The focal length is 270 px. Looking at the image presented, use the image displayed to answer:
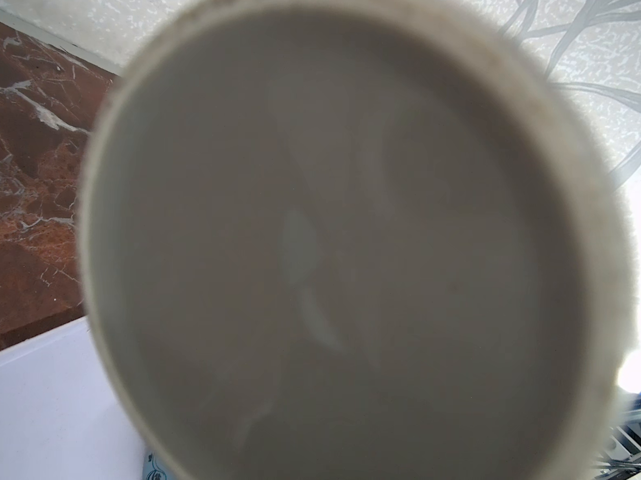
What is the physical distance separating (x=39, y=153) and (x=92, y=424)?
0.26 metres

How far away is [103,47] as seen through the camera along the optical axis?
0.40 meters

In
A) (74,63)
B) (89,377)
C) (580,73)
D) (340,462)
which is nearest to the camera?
(340,462)

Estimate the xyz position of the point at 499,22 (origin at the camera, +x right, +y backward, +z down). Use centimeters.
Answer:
(39.7, -63.9, -45.4)

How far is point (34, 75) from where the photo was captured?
285mm

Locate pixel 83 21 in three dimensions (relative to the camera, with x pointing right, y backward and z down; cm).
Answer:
(-32.8, -35.4, -28.3)

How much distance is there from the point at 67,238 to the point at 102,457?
196mm

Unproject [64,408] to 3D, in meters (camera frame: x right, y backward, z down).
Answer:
(-0.215, -0.215, 0.132)

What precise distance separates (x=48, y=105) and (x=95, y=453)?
0.34 m

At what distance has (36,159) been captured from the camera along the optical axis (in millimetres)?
259

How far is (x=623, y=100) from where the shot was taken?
0.63 meters

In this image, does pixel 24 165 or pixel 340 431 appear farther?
pixel 24 165

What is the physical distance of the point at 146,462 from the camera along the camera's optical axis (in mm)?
257

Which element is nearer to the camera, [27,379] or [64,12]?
[27,379]

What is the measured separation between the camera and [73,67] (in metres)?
0.34

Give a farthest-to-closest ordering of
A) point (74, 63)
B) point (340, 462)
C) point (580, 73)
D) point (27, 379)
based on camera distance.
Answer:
point (580, 73) > point (74, 63) > point (27, 379) > point (340, 462)

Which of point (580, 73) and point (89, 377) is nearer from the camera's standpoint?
point (89, 377)

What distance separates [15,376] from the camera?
0.634 ft

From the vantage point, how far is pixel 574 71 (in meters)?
0.63

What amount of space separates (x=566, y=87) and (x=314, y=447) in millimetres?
865

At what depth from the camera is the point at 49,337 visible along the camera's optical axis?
21.7cm

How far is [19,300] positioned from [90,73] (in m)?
0.31

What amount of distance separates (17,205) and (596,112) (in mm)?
992
